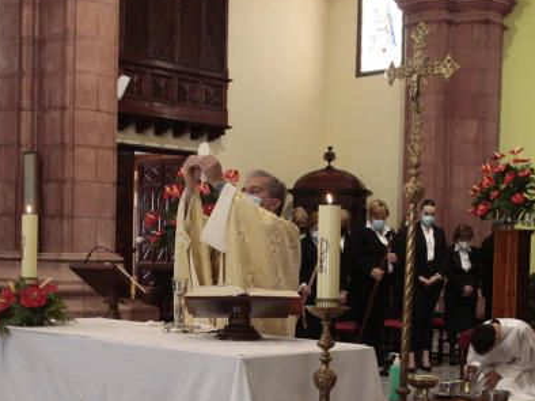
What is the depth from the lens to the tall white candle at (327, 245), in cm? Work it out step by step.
Opposite edges: (329, 197), (327, 307)
Actual span across the view ≈ 37.1 cm
Span in the image = √((329 - 327)² + (307 - 197)²) = 110 px
Focal length ≈ 960 px
Depth = focal length × actual span / span in the image = 960 × 37.1 / 110 = 323.8 cm
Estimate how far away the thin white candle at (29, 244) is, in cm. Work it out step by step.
Opposite edges: (29, 209), (28, 280)
Actual span across the view ≈ 34.2 cm
Span in the image = √((29 - 28)² + (280 - 209)²) = 71 px
Depth = focal length × actual span / span in the image = 960 × 34.2 / 71 = 462.4 cm
